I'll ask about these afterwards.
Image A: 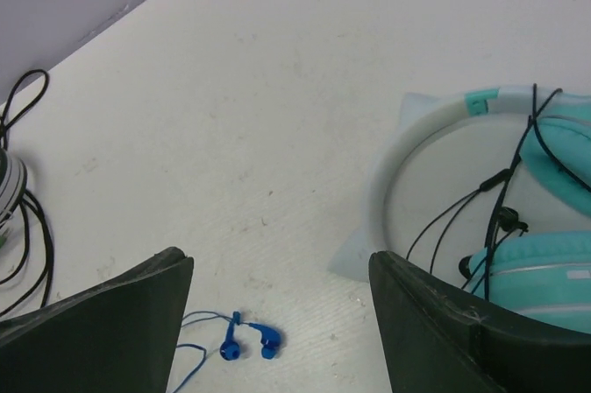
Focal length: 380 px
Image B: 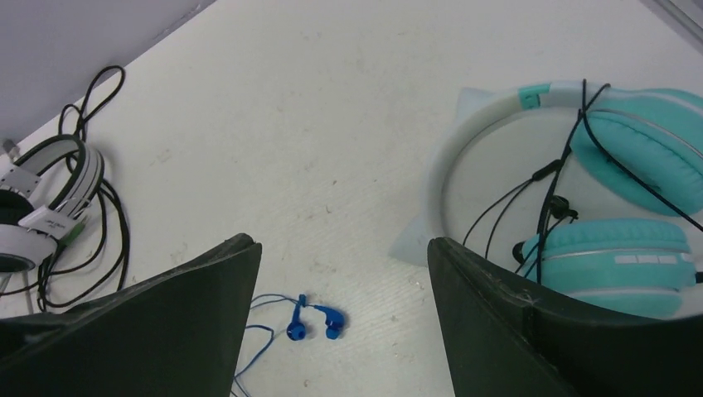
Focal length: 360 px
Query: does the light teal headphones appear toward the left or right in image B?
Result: right
